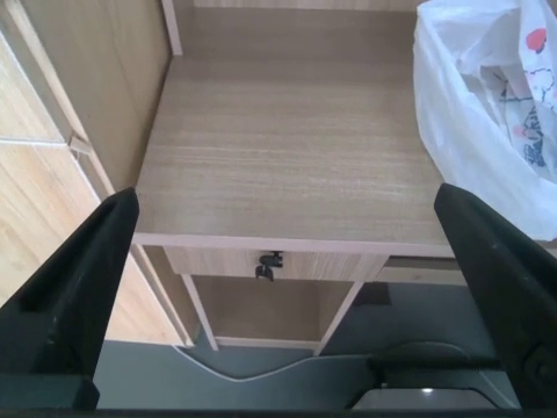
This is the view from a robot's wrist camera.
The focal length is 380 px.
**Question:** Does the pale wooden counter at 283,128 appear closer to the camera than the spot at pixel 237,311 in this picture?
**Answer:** yes

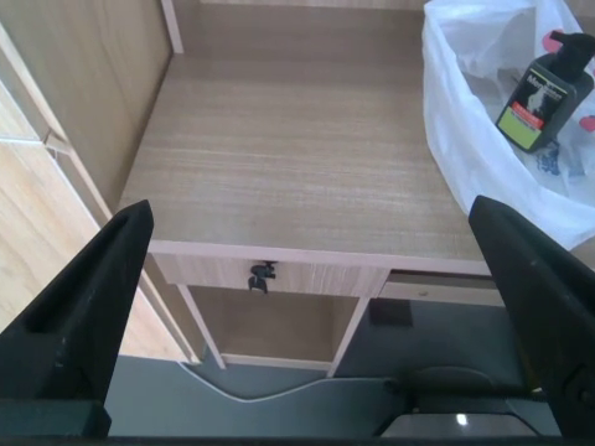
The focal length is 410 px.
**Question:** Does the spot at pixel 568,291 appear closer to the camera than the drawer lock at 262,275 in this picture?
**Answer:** yes

